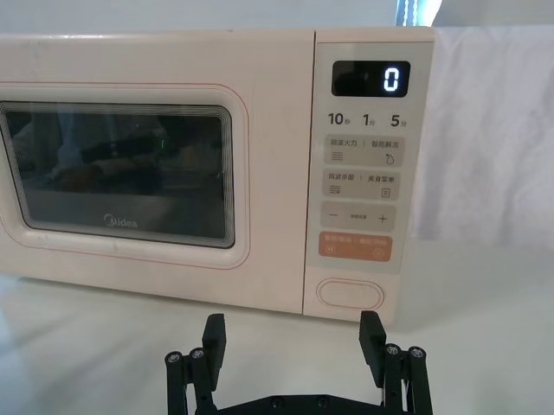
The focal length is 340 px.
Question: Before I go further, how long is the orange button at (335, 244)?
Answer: 5.8 centimetres.

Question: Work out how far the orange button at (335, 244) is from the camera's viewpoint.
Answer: Roughly 28.1 centimetres.

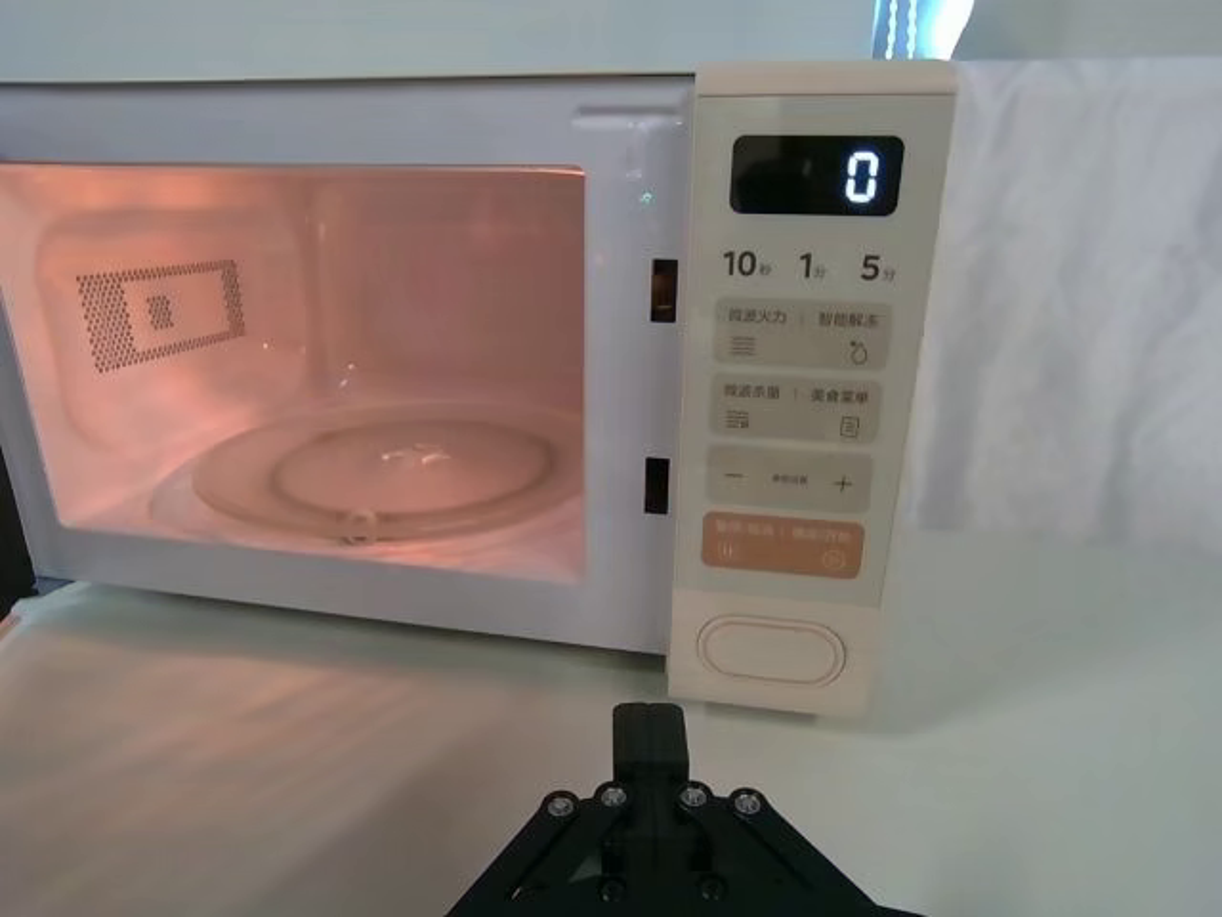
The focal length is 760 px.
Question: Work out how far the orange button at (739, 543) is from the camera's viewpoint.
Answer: Roughly 28.2 centimetres.

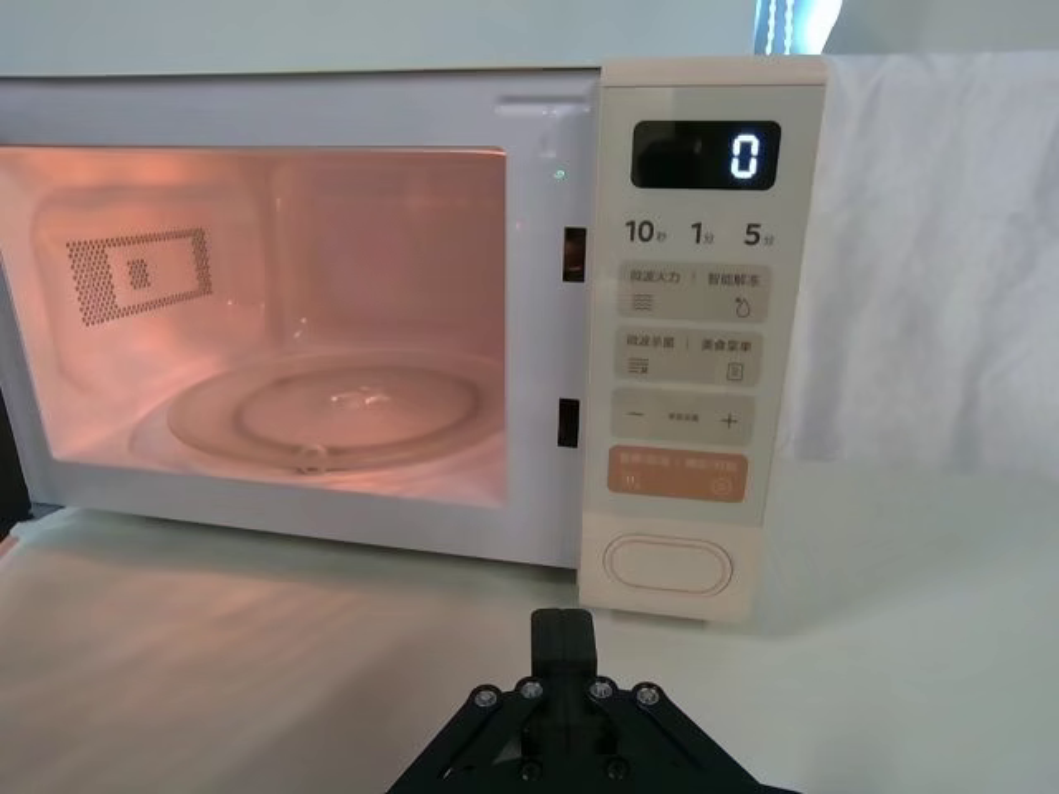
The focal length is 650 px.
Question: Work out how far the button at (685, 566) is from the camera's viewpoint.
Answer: Roughly 29.4 centimetres.

